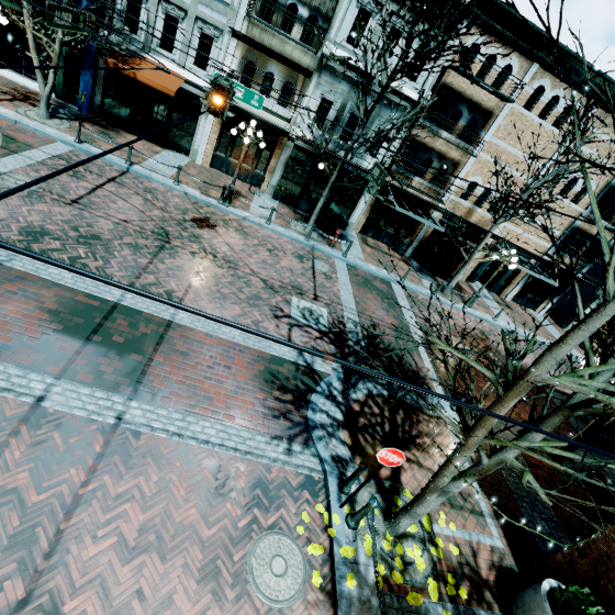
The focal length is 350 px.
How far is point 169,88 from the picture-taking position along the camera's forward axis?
50.7 feet

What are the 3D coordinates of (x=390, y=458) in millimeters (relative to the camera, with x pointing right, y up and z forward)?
(1360, -2485, 5836)

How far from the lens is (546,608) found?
6.00 m

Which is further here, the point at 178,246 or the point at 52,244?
the point at 178,246

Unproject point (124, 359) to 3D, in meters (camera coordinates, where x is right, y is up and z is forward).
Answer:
(-3.85, -1.09, 7.35)

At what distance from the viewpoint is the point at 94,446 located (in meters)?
5.82

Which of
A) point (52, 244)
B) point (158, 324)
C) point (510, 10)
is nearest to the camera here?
point (158, 324)

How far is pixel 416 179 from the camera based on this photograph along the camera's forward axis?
1947 cm

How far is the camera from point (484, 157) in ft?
62.1

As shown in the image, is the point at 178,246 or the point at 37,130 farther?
the point at 37,130

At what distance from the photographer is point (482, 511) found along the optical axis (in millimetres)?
8299

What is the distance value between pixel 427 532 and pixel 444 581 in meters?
0.80

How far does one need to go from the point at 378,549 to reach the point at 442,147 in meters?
18.7

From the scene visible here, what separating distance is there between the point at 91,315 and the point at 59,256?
232cm

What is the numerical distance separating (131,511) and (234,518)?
1.62m

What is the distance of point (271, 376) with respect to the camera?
8.87 metres

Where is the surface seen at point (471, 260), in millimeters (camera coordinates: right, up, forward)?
(8386, 2395, 18042)

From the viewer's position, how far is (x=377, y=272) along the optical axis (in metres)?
17.3

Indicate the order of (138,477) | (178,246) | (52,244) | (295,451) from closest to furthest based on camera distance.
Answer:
(138,477) → (295,451) → (52,244) → (178,246)

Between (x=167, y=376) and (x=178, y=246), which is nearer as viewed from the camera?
(x=167, y=376)

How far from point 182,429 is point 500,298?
2312 cm

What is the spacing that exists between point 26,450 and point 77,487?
3.20 ft

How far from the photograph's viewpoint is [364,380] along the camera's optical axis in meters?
10.3
